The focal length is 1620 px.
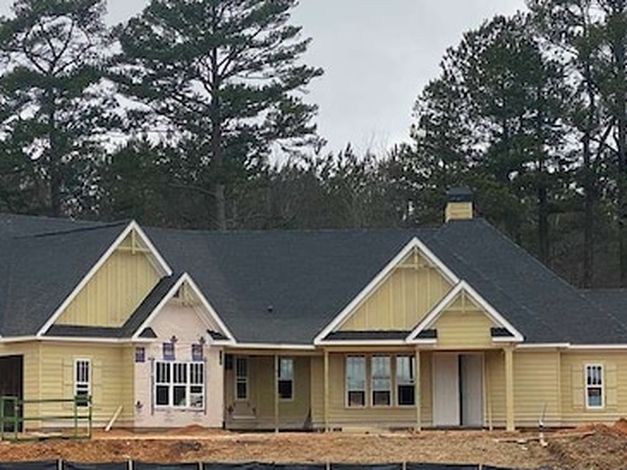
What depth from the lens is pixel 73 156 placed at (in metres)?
66.8

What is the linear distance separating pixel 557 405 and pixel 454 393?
277 centimetres

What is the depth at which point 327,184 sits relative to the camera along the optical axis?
73.8 meters

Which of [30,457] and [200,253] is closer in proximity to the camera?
[30,457]

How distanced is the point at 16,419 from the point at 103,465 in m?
8.52

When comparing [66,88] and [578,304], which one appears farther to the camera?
[66,88]

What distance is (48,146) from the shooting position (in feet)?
220

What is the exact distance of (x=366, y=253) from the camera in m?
48.3

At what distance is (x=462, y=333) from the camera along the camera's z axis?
41.6 m

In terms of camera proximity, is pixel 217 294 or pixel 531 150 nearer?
pixel 217 294

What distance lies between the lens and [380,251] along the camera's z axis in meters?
48.3

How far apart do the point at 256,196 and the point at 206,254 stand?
23249mm

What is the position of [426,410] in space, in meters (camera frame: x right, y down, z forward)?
(3.02, 4.69, 43.34)

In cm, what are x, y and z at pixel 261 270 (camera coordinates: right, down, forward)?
(-152, 104, 4778)

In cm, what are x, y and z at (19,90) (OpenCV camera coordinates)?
(-1242, -614, 6842)

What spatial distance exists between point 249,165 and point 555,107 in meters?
12.7

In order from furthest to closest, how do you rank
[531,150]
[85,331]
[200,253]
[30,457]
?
[531,150] → [200,253] → [85,331] → [30,457]

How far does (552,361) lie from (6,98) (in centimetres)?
3323

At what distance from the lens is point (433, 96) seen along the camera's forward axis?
6626 cm

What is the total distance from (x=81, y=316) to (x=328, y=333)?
6.46m

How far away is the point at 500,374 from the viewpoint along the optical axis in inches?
1706

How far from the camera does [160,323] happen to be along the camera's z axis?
41.2m

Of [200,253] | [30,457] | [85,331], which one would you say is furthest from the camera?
[200,253]
